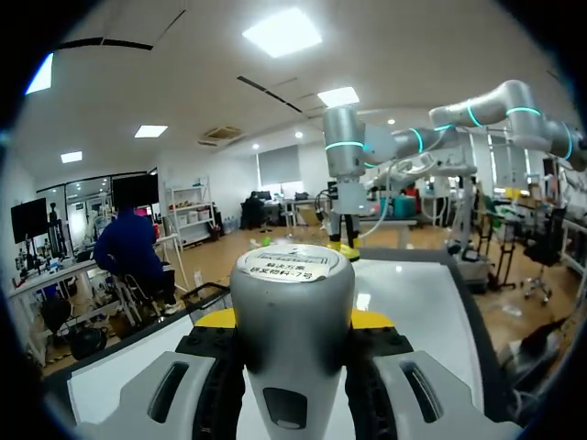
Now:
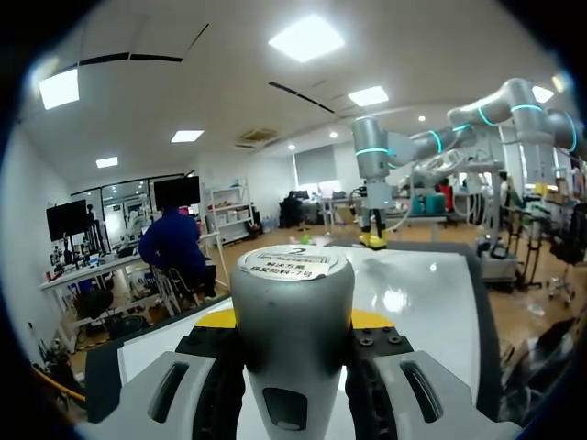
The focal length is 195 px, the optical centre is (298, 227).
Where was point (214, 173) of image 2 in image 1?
[175, 172]
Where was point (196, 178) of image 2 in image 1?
[155, 176]
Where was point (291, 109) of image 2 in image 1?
[257, 107]
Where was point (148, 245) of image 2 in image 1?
[103, 249]
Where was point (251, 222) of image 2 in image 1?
[212, 223]
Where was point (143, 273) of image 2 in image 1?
[104, 278]
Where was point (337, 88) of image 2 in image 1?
[307, 86]
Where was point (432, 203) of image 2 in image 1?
[401, 205]
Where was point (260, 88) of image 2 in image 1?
[228, 82]
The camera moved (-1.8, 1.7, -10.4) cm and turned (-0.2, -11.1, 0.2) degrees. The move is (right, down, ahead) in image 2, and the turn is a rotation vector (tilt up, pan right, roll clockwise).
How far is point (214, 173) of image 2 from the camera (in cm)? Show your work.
In image 1: (175, 172)
Lens distortion: too large to triangulate
Estimated depth: about 478.1 cm
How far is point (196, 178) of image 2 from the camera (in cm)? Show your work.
In image 1: (155, 176)
Lens distortion: too large to triangulate
Estimated depth: about 216.0 cm
